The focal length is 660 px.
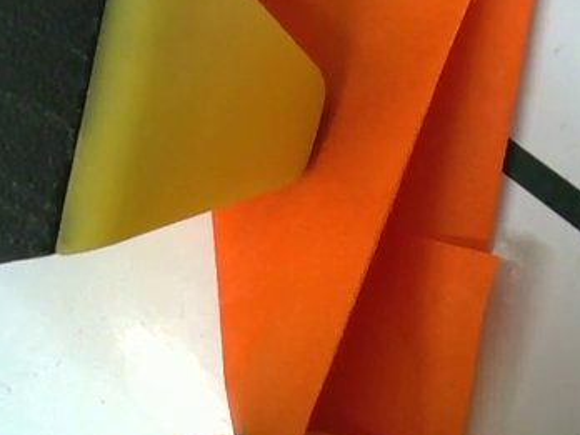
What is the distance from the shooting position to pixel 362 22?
0.10 meters

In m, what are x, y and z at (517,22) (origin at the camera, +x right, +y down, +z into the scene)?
(0.030, -0.026, 0.088)

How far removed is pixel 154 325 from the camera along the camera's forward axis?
109 millimetres

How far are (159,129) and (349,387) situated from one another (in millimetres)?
46

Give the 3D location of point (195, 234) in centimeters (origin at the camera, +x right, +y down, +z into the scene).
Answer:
(-1.6, 0.3, 10.7)

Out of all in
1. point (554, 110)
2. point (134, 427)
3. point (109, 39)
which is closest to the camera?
point (109, 39)

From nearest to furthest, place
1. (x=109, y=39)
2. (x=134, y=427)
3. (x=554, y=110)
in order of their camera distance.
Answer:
1. (x=109, y=39)
2. (x=554, y=110)
3. (x=134, y=427)

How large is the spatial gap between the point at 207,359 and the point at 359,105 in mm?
46

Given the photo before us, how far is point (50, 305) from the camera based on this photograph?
119mm

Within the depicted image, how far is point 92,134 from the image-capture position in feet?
0.20

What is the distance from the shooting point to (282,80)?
81mm

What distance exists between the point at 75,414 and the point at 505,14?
9.4 cm

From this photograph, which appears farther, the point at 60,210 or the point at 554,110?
the point at 554,110

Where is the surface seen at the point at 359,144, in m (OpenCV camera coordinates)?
(0.009, -0.010, 0.092)

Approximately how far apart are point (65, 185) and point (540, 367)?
6.2cm

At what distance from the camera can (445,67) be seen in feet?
0.30

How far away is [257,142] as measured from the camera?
81 mm

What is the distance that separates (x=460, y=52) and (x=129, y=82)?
1.91 inches

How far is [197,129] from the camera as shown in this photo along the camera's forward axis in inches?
2.79

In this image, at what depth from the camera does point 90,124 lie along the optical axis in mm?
61

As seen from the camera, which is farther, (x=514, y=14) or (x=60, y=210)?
(x=514, y=14)

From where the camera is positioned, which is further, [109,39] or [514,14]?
[514,14]
